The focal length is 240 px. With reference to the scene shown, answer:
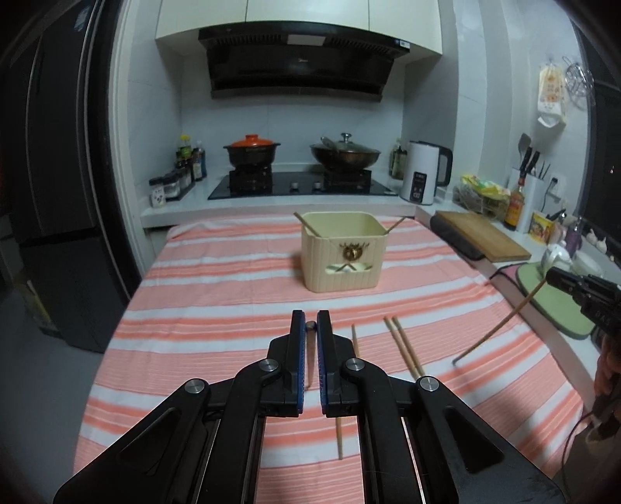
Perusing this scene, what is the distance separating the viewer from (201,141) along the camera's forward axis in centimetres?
109.6

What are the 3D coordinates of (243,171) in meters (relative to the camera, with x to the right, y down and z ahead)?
(-0.273, -0.361, 0.950)

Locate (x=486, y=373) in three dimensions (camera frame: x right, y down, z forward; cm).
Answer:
(30.4, 20.0, 28.6)

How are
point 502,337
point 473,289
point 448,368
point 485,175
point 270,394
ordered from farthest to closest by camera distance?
point 485,175, point 473,289, point 502,337, point 448,368, point 270,394

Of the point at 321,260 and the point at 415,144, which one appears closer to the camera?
the point at 321,260

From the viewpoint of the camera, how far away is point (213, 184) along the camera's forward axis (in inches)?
39.90

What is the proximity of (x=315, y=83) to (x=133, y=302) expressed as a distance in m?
1.168

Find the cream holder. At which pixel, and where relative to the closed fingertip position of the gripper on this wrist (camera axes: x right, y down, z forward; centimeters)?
(342, 252), offset (6.2, -4.2, 30.6)

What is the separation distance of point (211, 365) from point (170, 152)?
40.37 inches

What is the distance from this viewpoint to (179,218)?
722 millimetres

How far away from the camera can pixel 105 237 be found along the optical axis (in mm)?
632

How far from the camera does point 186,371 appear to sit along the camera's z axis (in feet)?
0.981

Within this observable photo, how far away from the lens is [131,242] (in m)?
0.669

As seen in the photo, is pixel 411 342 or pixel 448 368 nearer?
pixel 448 368

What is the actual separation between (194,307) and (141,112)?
756 mm

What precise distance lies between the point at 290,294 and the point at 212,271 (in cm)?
19.9

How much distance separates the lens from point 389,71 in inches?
34.53

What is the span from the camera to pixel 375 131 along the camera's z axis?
3.969 ft
